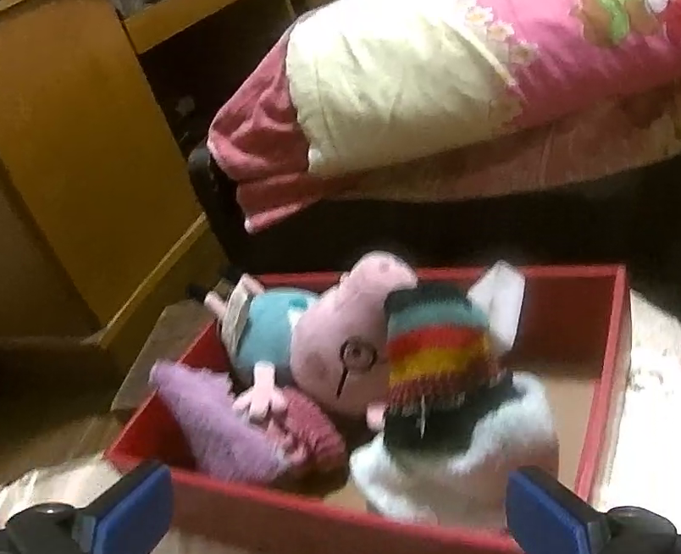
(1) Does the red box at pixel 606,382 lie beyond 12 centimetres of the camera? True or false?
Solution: true
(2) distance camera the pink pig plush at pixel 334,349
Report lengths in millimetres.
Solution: That's 359 millimetres.
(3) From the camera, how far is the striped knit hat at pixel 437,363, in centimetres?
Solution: Somewhere near 29.5 centimetres.
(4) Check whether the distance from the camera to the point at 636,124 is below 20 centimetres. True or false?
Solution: false
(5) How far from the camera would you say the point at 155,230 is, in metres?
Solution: Roughly 1.016 metres.
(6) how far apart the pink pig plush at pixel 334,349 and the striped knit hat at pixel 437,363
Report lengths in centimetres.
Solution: Somewhere around 8.0 centimetres.
